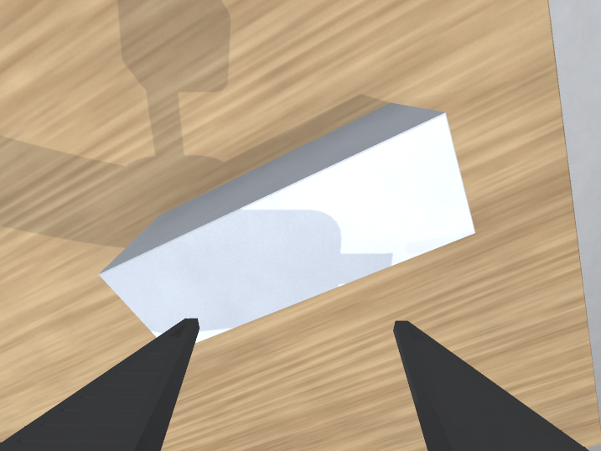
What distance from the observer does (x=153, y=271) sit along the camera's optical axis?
12.6cm

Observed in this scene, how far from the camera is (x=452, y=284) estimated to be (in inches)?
8.31

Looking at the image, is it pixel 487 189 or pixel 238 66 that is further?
pixel 487 189

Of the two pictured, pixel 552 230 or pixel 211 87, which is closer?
pixel 211 87

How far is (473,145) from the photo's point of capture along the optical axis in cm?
17.0

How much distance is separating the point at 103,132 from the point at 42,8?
2.24 inches

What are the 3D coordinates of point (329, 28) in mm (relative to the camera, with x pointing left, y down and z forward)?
(-14, -95, 145)

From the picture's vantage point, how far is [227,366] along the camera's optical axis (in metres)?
0.240

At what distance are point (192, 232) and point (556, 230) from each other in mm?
223

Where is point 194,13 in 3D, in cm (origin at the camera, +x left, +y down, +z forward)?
(5.0, -10.0, 14.1)

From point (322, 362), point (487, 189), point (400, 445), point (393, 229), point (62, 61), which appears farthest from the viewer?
point (400, 445)

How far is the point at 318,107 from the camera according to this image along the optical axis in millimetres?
160

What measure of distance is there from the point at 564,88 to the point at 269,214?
4.115ft

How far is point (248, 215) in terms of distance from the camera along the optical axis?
116 millimetres

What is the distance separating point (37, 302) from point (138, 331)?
0.070 m

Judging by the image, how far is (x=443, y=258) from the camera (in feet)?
0.662

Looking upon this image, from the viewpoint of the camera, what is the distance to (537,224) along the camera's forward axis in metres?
0.192

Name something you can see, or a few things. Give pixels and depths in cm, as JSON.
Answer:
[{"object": "block", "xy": [299, 225], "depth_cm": 11.8}]
